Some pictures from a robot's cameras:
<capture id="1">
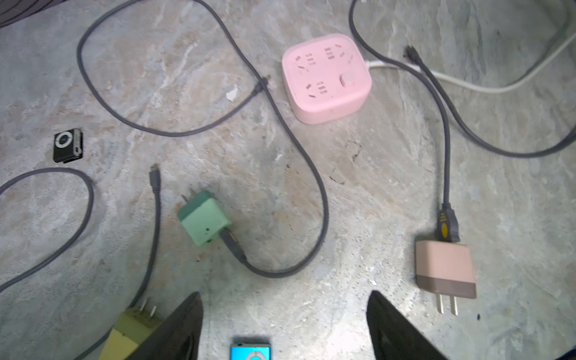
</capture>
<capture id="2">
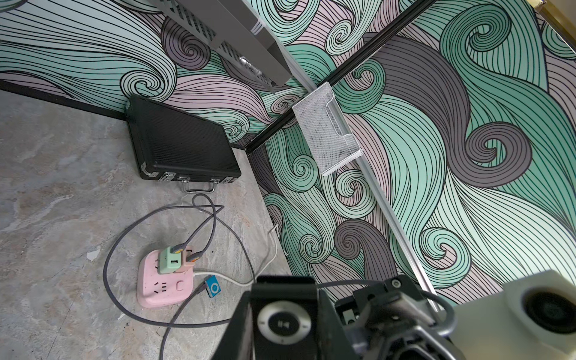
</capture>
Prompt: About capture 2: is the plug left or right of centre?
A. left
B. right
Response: A

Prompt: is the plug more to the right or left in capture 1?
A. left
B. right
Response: B

